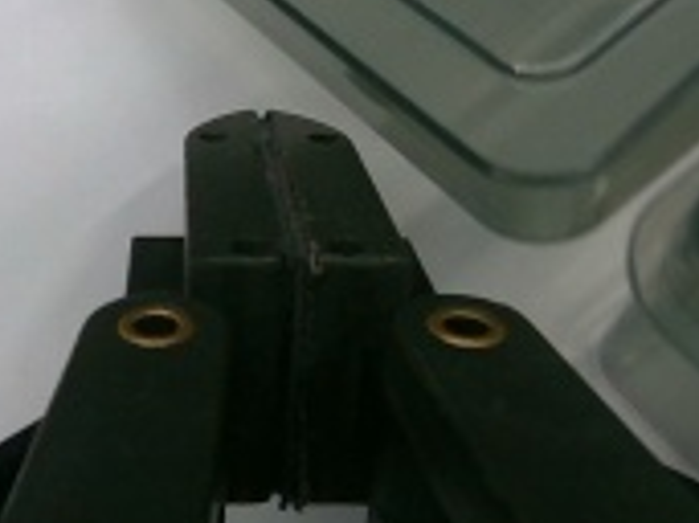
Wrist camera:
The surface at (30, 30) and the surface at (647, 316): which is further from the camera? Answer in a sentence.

From the camera's viewpoint, the farther of the surface at (30, 30) and the surface at (647, 316) is the surface at (30, 30).

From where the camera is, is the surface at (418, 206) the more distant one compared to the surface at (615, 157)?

Yes

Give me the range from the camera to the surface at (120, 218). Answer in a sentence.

From the lens, the surface at (120, 218) is about 11 centimetres away.

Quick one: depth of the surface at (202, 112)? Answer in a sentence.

Measured from the camera, the surface at (202, 112) is 12 centimetres away.

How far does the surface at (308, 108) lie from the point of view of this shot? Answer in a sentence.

From the viewpoint of this photo, the surface at (308, 108) is 10 centimetres away.

